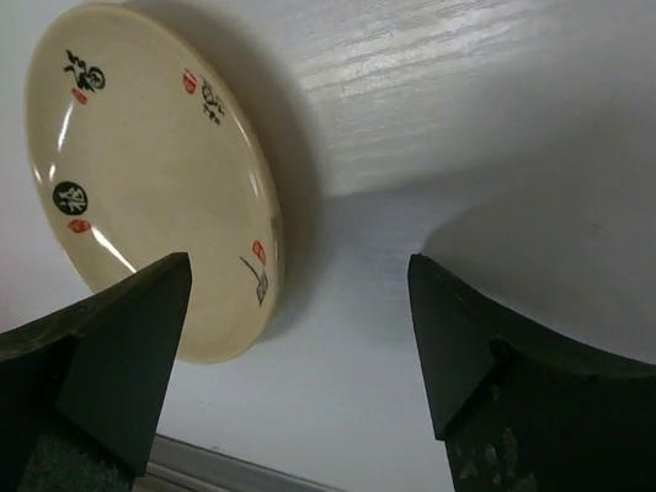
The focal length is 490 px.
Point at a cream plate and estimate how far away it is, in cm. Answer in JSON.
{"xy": [150, 169], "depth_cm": 21.7}
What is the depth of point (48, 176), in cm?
24.2
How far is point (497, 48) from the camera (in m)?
0.123
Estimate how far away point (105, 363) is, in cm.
9.0
